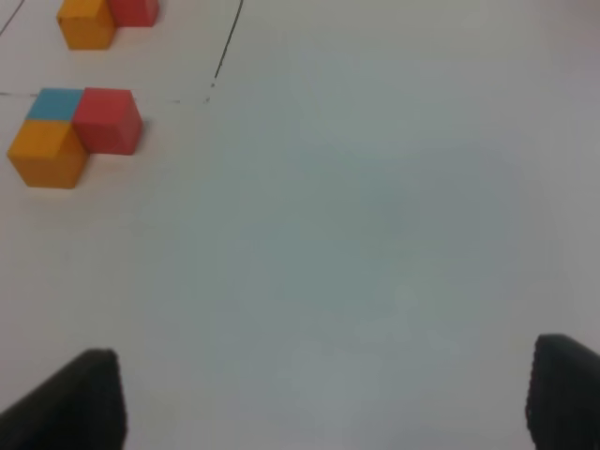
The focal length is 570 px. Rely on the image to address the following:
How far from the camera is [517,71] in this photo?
54.5 cm

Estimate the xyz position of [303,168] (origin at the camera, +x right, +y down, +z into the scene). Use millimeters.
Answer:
(1, -47, 467)

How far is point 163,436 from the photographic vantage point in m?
0.335

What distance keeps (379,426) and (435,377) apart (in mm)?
49

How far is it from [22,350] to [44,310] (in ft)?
0.095

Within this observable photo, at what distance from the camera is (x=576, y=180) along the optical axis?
46.3 cm

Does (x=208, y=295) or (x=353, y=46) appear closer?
(x=208, y=295)

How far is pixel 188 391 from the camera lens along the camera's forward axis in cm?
35.1

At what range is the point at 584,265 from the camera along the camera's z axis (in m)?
0.414

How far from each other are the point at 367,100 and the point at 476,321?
0.752 ft

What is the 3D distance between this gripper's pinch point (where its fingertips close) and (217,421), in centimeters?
24.2

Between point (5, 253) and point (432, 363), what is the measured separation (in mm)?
305

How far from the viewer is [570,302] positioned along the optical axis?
395 millimetres

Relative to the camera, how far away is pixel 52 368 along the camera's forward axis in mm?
358

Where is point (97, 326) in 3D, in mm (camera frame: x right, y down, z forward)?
(-134, 66, 377)

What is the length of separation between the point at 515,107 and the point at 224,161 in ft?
0.865

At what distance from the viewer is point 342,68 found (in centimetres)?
54.4

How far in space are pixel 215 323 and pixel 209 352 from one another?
0.068 feet

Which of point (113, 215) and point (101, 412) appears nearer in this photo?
point (101, 412)

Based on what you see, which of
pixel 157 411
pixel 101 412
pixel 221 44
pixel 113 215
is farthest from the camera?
pixel 221 44

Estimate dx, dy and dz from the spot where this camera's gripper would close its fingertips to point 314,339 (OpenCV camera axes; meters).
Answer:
(0.006, 0.045, 0.254)

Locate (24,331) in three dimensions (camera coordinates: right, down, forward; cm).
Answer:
(-17.9, 6.8, 37.3)

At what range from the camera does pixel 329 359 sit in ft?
1.200

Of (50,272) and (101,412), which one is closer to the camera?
(101,412)

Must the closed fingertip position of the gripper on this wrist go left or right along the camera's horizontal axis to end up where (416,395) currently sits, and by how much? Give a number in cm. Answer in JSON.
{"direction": "right", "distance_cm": 6.8}

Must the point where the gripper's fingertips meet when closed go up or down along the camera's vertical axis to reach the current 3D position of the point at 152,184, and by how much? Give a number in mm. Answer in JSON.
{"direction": "up", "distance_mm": 63}

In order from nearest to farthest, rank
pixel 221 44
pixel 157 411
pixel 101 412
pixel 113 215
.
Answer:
pixel 101 412
pixel 157 411
pixel 113 215
pixel 221 44
